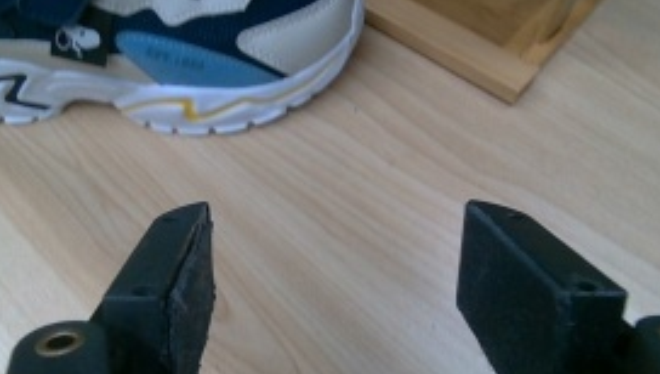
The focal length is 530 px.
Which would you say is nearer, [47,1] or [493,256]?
[493,256]

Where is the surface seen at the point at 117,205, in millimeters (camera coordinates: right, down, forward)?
(-96, 8, 232)

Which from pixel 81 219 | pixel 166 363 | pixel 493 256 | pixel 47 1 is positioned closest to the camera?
pixel 166 363

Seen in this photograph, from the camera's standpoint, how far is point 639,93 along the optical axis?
0.267m

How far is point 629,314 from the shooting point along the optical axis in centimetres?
21.0

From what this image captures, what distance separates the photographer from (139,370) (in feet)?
0.224

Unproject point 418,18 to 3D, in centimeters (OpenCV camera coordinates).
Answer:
(4.5, -8.7, 27.9)

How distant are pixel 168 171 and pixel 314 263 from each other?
0.082m

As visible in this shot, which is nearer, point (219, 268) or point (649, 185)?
point (219, 268)

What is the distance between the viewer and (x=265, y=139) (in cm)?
25.1

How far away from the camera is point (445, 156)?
0.810 feet

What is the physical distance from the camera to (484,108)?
0.261 meters

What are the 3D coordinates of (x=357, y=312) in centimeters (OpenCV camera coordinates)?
(1.1, 5.0, 20.8)

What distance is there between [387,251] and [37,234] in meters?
0.153

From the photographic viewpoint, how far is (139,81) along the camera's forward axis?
0.760ft

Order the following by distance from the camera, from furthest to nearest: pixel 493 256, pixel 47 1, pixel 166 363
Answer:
pixel 47 1
pixel 493 256
pixel 166 363

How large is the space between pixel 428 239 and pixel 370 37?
11.9cm

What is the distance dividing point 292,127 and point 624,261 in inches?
6.04

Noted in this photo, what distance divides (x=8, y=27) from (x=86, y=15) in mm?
33

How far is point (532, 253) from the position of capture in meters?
0.082

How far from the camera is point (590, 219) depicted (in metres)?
0.231

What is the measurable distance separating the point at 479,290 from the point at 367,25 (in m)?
0.220

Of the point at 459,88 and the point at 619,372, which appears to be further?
the point at 459,88
